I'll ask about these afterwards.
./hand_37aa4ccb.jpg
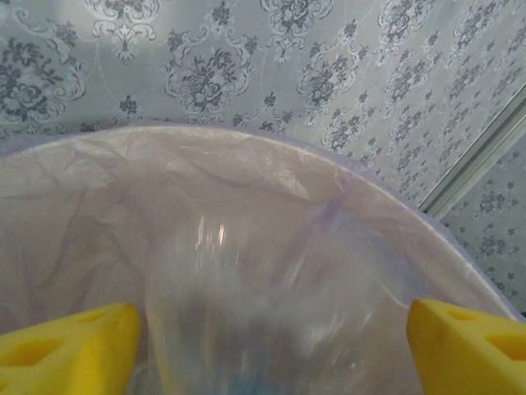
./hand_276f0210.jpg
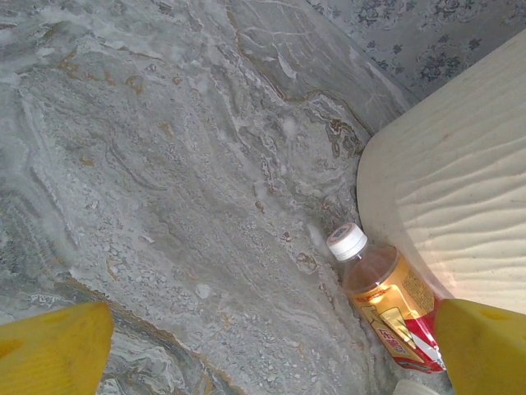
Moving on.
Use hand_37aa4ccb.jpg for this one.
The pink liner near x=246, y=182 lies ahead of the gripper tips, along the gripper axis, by 5 inches.
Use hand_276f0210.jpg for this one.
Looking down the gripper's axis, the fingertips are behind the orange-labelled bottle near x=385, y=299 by 5 inches.
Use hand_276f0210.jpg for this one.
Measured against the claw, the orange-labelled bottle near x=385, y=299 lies right.
